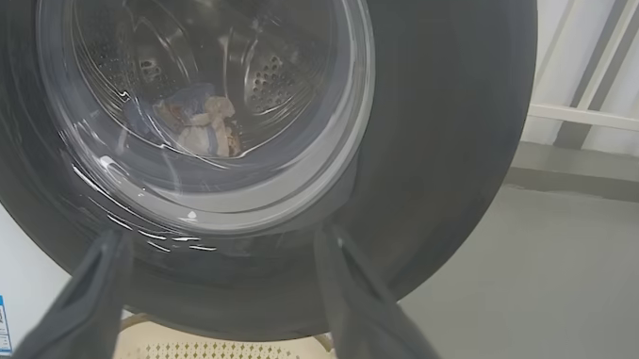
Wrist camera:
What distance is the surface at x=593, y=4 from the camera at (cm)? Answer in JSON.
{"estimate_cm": 147.9}
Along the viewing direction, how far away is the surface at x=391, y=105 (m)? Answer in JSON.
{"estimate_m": 0.332}
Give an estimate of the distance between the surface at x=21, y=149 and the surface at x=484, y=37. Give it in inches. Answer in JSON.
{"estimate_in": 15.6}
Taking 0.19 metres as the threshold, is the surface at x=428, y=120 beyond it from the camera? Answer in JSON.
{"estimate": true}
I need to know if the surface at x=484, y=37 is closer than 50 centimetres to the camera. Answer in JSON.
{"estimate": true}
